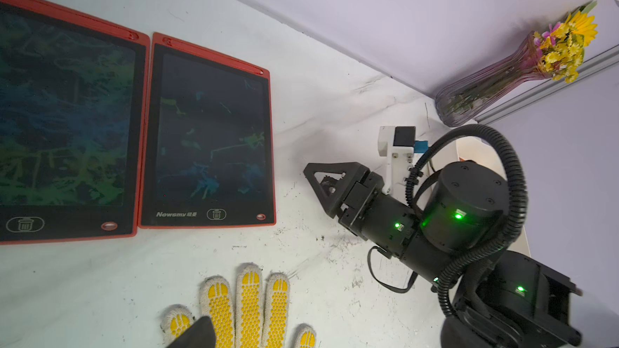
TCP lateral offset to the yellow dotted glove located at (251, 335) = Left 0.090 m
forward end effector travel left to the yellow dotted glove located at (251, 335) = 0.106 m
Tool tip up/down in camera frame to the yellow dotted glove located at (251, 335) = Down
